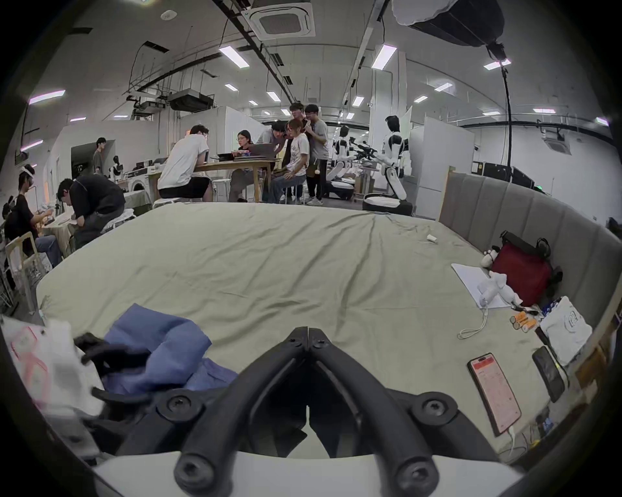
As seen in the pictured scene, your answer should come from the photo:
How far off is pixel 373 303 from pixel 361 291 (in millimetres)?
44

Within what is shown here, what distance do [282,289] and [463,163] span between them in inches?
137.71

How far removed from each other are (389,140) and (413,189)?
1.160 meters

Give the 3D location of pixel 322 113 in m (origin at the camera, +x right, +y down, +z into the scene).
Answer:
(0.506, -5.829, 6.526)

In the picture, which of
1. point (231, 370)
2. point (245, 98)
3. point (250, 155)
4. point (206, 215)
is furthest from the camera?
point (245, 98)

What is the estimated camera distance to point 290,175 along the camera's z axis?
2.193m

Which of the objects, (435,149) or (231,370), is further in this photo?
(435,149)

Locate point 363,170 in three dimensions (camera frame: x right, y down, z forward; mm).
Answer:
(1140, -1697, 3641)

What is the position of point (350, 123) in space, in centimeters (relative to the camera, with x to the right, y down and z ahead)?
(160.6, -510.9, 631.1)

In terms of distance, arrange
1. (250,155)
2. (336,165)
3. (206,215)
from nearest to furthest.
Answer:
1. (206,215)
2. (250,155)
3. (336,165)

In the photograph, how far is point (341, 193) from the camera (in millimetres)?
3602

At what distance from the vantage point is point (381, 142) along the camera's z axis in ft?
15.654

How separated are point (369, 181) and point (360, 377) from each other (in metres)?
4.324

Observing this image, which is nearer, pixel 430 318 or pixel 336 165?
pixel 430 318

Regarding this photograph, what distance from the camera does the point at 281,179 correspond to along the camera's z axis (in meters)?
2.124

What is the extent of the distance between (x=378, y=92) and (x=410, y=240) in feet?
19.981

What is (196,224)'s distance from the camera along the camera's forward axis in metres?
0.731

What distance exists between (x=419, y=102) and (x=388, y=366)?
26.356 feet

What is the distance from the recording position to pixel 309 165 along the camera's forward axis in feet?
7.519

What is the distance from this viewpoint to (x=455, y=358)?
0.223 metres

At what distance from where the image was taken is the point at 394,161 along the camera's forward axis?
6.764 ft

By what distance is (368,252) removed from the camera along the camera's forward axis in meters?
0.567
